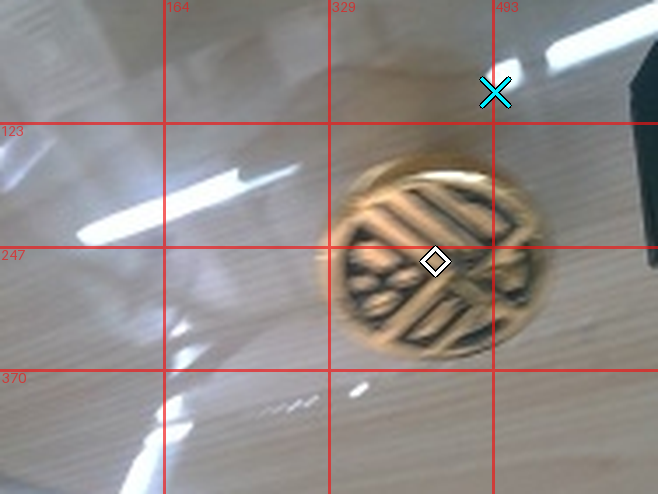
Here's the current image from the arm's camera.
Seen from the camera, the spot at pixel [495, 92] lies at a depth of 128 millimeters.
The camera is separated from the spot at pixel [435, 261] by 108 millimeters.
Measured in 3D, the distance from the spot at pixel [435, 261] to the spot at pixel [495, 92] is 37 millimeters.
